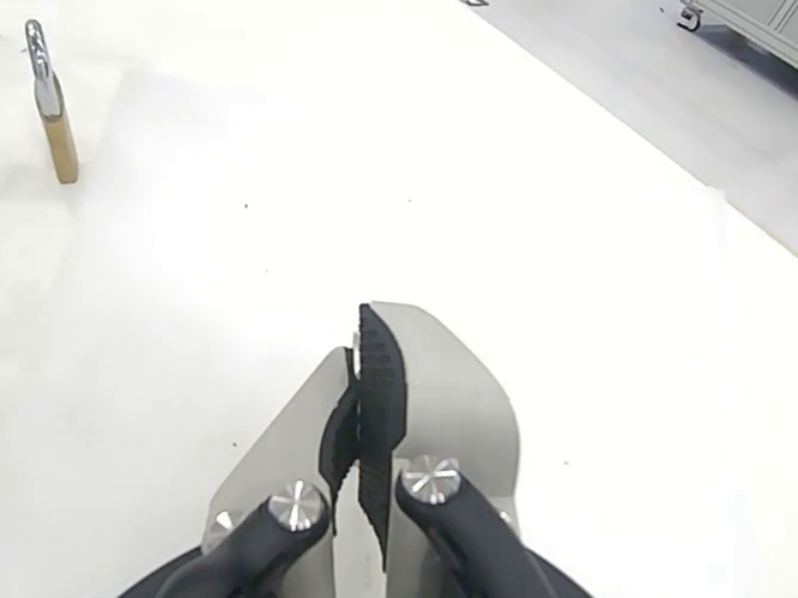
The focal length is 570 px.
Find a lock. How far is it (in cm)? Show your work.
Pixel: (55, 122)
Endpoints: (31, 19), (69, 183)
Size in the image = √((69 - 31)² + (183 - 19)²) = 168 px
True size ≈ 7.2 cm
Distance from the camera = focal length · true size / size in the image = 570 · 7.2 / 168 = 24.4 cm
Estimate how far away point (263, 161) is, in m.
0.307
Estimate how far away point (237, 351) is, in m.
0.226
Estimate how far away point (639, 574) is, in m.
0.195
